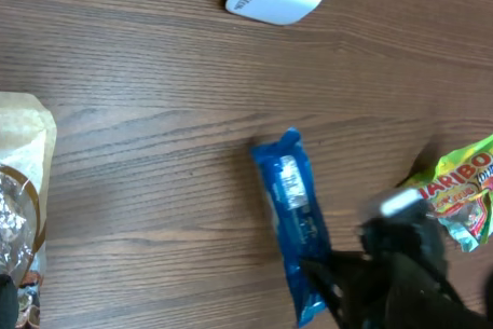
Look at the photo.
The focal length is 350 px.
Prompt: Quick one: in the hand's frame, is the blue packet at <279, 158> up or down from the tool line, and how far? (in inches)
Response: down 2.6 in

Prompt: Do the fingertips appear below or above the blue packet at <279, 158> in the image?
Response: below

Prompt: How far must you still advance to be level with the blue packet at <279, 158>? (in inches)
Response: 9.5 in

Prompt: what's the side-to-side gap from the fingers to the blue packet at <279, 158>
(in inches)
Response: right 3.2 in

